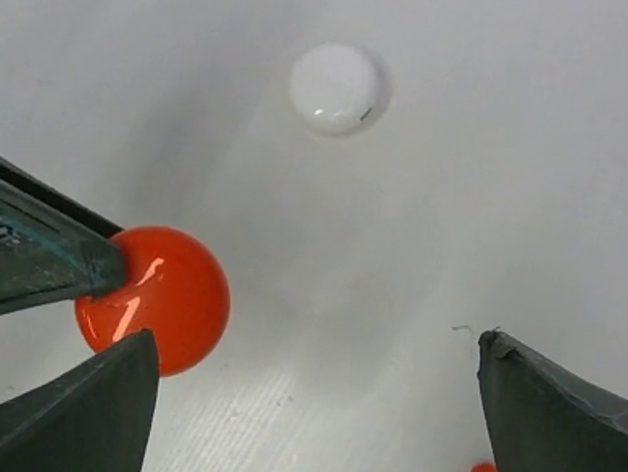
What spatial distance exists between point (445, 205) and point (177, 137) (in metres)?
0.154

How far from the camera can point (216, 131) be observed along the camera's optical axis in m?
0.356

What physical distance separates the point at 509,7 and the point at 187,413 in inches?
10.70

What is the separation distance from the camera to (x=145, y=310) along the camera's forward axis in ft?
0.630

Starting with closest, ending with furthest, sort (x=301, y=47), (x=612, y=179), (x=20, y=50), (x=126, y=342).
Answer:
(x=126, y=342) < (x=612, y=179) < (x=301, y=47) < (x=20, y=50)

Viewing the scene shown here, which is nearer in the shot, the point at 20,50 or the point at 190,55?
the point at 190,55

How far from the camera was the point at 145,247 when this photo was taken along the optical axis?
7.68 inches

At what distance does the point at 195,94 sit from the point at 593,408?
0.311 metres

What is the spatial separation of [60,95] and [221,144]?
0.364ft

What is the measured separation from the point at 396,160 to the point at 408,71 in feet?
0.166

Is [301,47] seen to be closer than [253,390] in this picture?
No

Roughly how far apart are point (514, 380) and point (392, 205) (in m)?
0.210

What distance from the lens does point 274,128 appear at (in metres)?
0.349

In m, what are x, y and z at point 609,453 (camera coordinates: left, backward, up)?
(-0.039, -0.080, -0.029)

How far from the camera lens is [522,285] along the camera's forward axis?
29.9 centimetres

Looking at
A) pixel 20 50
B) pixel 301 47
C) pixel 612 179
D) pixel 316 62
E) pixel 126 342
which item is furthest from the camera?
pixel 20 50

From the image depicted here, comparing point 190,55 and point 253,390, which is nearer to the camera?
point 253,390

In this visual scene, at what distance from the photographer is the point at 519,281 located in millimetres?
300

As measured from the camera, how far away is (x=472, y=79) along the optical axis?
332 mm

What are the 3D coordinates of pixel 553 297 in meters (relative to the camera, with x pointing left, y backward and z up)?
(-0.114, -0.295, -0.029)

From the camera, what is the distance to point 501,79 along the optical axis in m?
0.329

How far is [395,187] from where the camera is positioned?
0.326 metres

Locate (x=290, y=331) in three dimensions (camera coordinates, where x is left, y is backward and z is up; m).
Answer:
(0.012, -0.318, -0.048)
